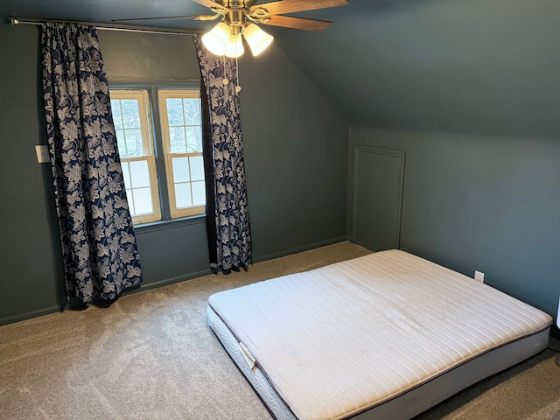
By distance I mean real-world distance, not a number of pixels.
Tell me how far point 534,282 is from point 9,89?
13.4ft

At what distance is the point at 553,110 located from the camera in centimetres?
246

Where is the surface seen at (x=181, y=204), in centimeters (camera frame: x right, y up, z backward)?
(-96, 6, -381)

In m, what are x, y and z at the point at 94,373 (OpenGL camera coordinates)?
(-1.22, -1.07, -2.57)

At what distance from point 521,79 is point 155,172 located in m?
2.93

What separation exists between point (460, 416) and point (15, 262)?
3303 millimetres

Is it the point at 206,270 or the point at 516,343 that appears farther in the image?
the point at 206,270

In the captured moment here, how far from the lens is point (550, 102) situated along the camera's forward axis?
2.42 m

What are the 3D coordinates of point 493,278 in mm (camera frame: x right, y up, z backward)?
(1729, -557, -3176)

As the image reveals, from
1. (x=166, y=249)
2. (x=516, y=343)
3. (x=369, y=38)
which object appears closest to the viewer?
(x=516, y=343)

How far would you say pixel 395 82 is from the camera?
3197 millimetres

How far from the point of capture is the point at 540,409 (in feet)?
7.13

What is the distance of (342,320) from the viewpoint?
2596 mm

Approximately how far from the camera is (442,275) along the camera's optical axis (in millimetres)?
3186

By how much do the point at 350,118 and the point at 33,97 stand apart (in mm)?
2964

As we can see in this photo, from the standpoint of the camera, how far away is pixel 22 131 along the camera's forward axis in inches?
115

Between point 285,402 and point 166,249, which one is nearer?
point 285,402

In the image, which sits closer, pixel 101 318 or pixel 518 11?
pixel 518 11

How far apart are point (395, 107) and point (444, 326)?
6.45 ft

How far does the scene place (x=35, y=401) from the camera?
7.68ft

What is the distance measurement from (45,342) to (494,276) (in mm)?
3513

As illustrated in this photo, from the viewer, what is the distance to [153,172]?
11.8ft

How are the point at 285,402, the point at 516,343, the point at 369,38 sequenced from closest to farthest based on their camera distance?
the point at 285,402 → the point at 516,343 → the point at 369,38
